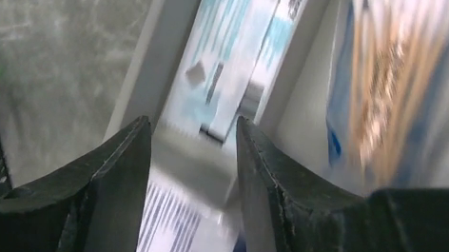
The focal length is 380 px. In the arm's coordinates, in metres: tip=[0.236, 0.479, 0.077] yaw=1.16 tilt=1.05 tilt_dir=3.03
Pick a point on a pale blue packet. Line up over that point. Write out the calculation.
Pale blue packet: at (243, 50)
Spot straight below the gripper: (241, 124)
Offset right in the picture ≈ 0.003 m
Offset up in the picture ≈ 0.038 m
Picture right, in the arm's axes = (cos(yaw), sin(yaw)) = (cos(1.16), sin(1.16)) = (0.399, 0.917)
Picture up, in the arm's axes = (-sin(yaw), cos(yaw)) = (-0.917, 0.399)
Move = offset right · picture right + offset up · picture up = 0.003 · (0.399, 0.917) + 0.038 · (-0.917, 0.399) = (-0.034, 0.018) m
New position = tip + move = (0.236, 0.479) + (-0.034, 0.018) = (0.202, 0.497) m
Distance to move = √((-0.034)² + 0.018²) = 0.038 m
Already lined up (within 0.02 m)? 0.038 ≥ 0.02, so no
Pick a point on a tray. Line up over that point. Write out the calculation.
Tray: at (179, 6)
Spot straight below the gripper: (241, 124)
Offset right in the picture ≈ -0.030 m
Offset up in the picture ≈ 0.063 m
Picture right, in the arm's axes = (cos(yaw), sin(yaw)) = (cos(1.16), sin(1.16)) = (0.399, 0.917)
Picture up, in the arm's axes = (-sin(yaw), cos(yaw)) = (-0.917, 0.399)
Move = offset right · picture right + offset up · picture up = -0.030 · (0.399, 0.917) + 0.063 · (-0.917, 0.399) = (-0.070, -0.002) m
New position = tip + move = (0.236, 0.479) + (-0.070, -0.002) = (0.166, 0.477) m
Distance to move = √((-0.070)² + (-0.002)²) = 0.070 m
Already lined up (within 0.02 m)? 0.070 ≥ 0.02, so no
